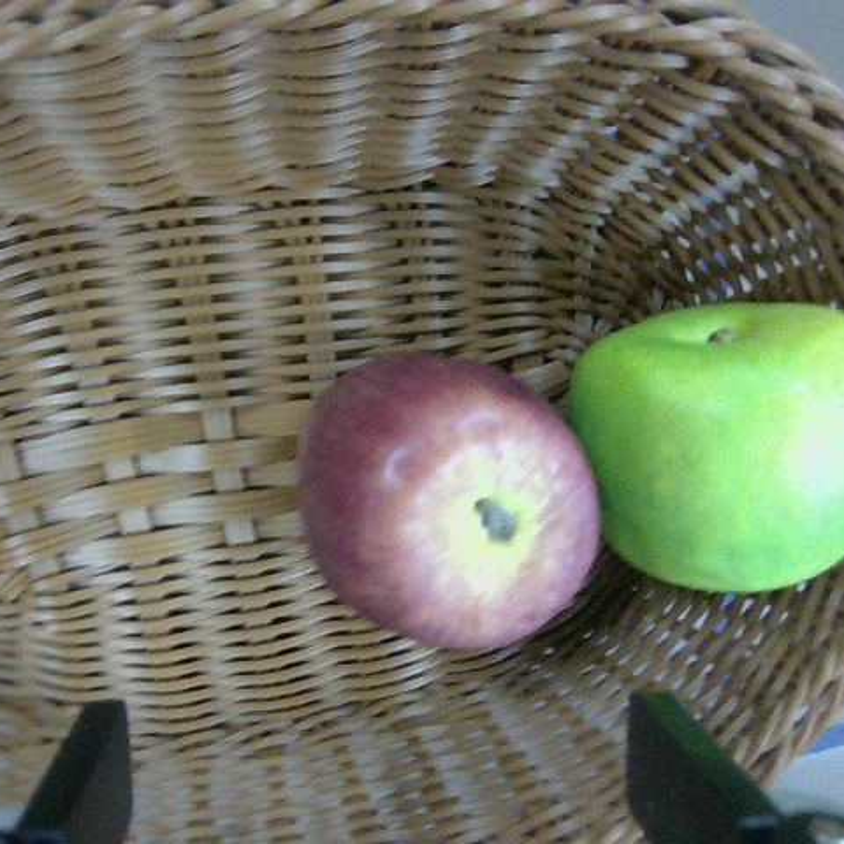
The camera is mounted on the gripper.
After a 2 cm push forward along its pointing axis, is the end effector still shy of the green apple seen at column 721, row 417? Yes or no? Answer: yes
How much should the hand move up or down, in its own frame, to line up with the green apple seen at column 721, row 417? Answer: You'd move 5.5 cm up.
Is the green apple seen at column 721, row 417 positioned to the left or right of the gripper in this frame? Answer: For the green apple seen at column 721, row 417, it's right.
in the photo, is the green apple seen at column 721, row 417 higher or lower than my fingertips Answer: The green apple seen at column 721, row 417 is higher in the photo.
